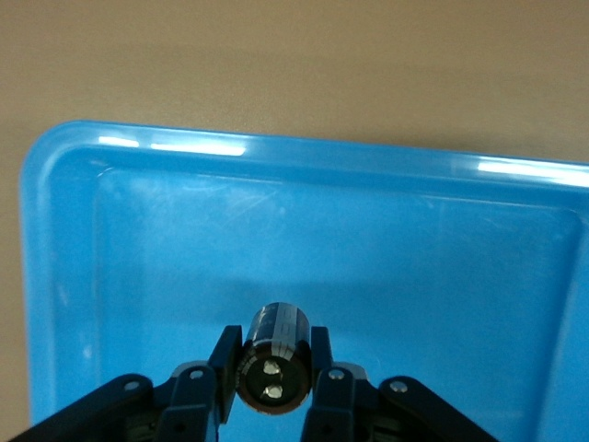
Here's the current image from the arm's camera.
From the blue tray at [304, 174] to the capacitor at [272, 354] it is 9.4 centimetres.
From the spot at pixel [407, 328] to the spot at pixel [377, 354] it is 2.5 centimetres.
From the spot at pixel [215, 287] to the spot at pixel [517, 109] it is 20.1 centimetres.
From the spot at pixel [472, 199] to the spot at pixel [190, 343] it is 19.2 centimetres.
